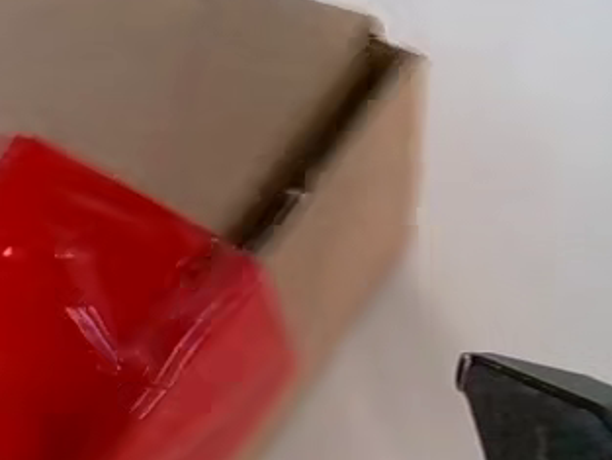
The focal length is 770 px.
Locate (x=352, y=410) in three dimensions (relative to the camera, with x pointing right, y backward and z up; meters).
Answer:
(0.009, -0.150, -0.035)

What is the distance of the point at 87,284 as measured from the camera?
0.107 meters

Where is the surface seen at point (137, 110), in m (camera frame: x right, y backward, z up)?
(-0.028, -0.126, 0.020)

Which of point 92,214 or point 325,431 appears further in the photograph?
point 325,431

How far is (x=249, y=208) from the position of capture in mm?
114

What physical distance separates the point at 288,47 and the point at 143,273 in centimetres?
4.4

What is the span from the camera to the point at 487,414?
0.323 feet

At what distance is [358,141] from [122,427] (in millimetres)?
57

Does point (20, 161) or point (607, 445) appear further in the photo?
point (20, 161)

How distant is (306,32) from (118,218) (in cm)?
4.2

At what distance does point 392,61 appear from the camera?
127 millimetres

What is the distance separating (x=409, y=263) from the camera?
0.161 m

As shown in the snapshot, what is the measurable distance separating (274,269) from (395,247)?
4.7 centimetres

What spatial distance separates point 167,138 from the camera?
0.401 ft

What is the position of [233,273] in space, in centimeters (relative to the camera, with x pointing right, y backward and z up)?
(-1.0, -10.6, -0.6)

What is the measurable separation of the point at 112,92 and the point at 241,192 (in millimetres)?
32

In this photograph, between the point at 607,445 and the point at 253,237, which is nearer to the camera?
the point at 607,445

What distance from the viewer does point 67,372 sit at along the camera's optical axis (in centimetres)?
10.1

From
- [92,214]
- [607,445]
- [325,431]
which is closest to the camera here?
[607,445]

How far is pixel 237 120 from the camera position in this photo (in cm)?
12.1

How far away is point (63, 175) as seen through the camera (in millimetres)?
117

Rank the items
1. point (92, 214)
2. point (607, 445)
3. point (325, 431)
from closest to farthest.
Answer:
point (607, 445)
point (92, 214)
point (325, 431)
